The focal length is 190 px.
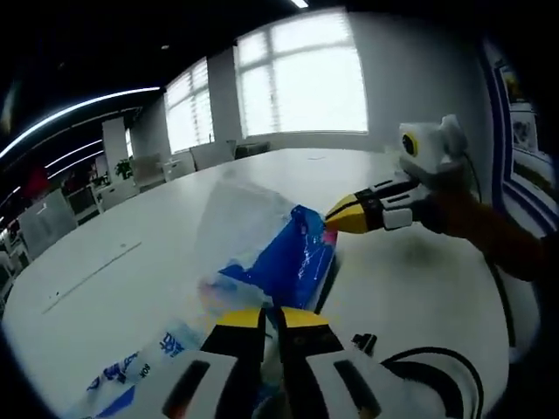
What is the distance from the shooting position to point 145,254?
0.25m

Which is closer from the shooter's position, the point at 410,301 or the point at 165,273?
the point at 410,301

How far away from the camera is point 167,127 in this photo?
347.4 centimetres

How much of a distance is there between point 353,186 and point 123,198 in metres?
3.09

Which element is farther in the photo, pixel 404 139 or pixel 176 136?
pixel 176 136

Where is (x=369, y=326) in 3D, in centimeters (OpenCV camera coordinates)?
(7.9, 8.8, 12.4)

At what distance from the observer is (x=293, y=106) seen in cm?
196.2

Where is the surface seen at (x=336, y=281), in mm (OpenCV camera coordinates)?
(63, 62, 178)

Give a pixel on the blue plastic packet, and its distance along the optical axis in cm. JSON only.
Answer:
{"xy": [293, 257], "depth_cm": 15.6}

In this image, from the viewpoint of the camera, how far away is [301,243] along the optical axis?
17.1cm

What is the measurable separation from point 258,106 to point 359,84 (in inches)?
54.78

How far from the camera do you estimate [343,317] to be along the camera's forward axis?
13.8 centimetres

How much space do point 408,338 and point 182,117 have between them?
4.37 m

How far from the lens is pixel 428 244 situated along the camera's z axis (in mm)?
201

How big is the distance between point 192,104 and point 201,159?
2.43m

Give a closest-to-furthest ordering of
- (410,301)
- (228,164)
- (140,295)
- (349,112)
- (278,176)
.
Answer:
(410,301) → (140,295) → (278,176) → (228,164) → (349,112)

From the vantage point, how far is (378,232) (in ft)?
0.82

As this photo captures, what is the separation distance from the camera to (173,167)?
8.757 feet
